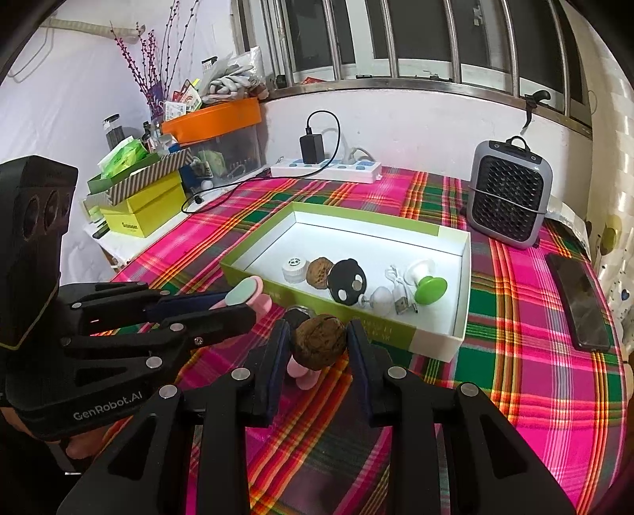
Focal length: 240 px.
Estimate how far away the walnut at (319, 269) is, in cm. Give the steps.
Actual size ~ 3.1 cm
Endpoints: (314, 287), (323, 256)
Size in pixels = sqrt((323 - 314)**2 + (287 - 256)**2) = 32 px
Distance = focal length * actual size / size in pixels = 240 * 3.1 / 32 = 23.2 cm
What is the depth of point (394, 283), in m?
0.230
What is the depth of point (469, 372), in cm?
15.0
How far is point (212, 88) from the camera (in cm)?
41.5
